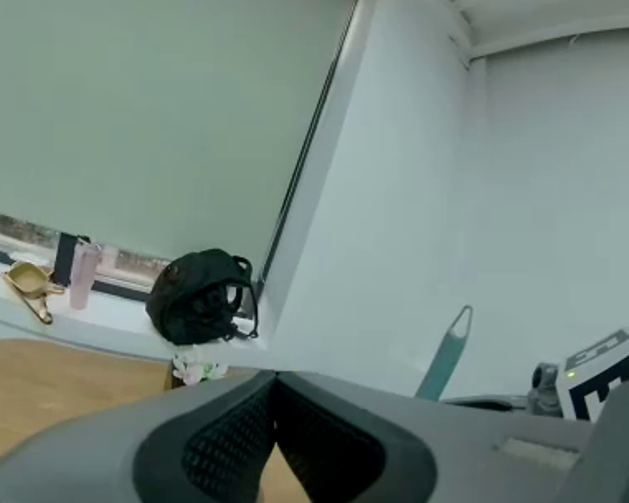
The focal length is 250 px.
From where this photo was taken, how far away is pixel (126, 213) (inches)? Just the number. 31.7
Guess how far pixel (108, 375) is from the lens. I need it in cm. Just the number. 39.1
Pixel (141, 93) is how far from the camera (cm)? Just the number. 74.3
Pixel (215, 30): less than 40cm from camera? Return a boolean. False
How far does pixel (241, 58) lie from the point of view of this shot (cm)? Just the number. 93.7
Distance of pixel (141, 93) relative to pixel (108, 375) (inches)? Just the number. 39.8
